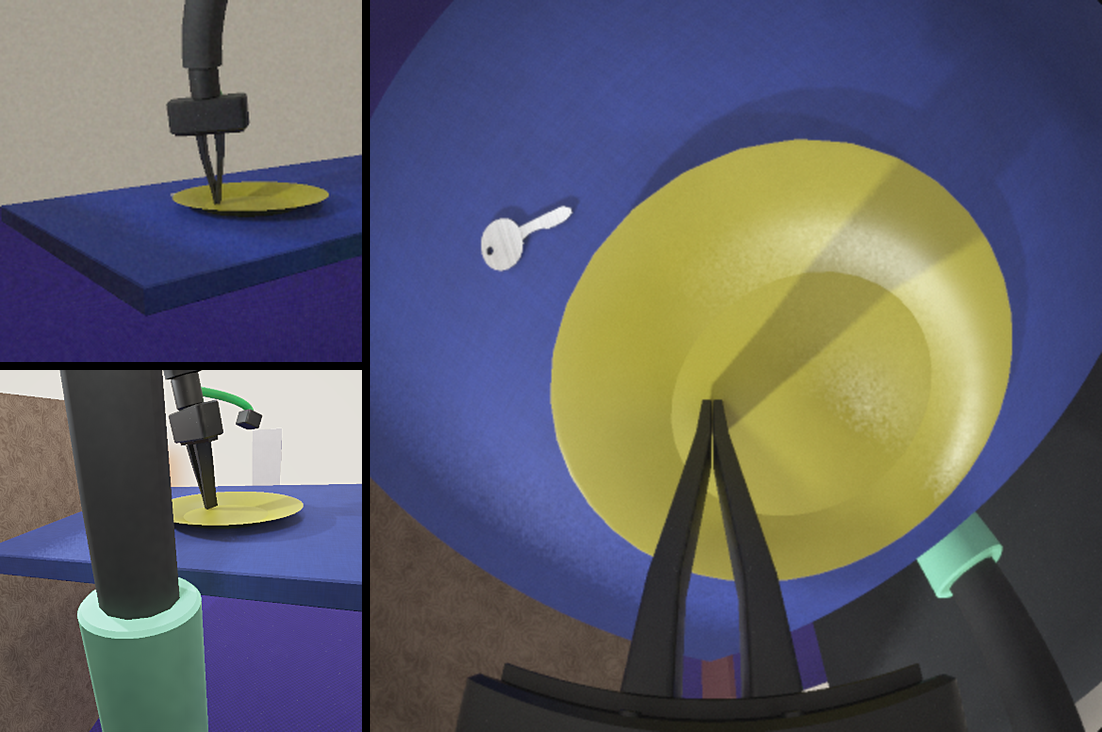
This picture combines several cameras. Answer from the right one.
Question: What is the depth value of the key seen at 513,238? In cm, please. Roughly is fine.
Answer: 11 centimeters, roughly.

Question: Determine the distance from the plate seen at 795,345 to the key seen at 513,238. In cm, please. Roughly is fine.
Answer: About 13 centimeters, straight-line.

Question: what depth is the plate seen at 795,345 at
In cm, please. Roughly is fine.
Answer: The plate seen at 795,345 sits about 14 centimeters away.

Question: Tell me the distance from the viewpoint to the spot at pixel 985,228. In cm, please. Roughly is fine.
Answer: Its depth is about 13 centimeters.

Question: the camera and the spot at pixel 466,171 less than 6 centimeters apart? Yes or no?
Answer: No

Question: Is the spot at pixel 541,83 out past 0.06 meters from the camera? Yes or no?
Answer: Yes

